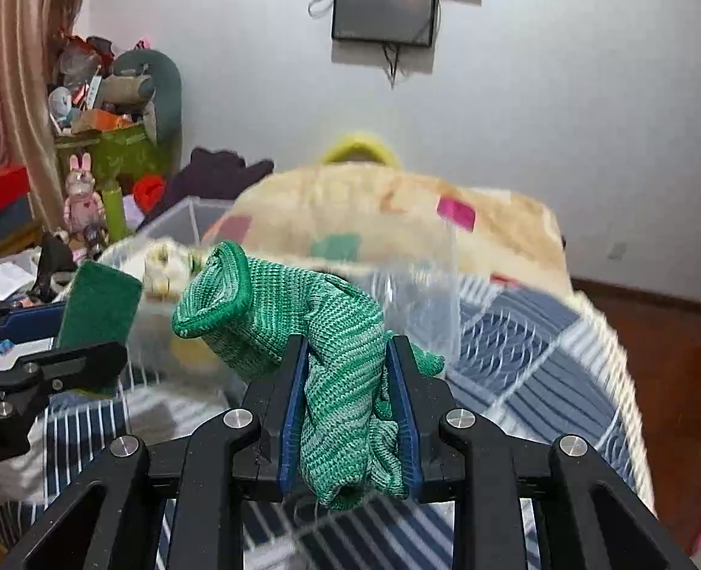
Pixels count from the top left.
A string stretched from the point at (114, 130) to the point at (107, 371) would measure 159 cm.
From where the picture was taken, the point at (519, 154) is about 140 cm away.
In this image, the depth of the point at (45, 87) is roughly 119 cm.
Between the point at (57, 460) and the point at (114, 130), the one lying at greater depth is the point at (114, 130).
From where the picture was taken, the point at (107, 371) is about 14 cm away.
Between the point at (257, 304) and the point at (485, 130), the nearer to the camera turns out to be the point at (257, 304).
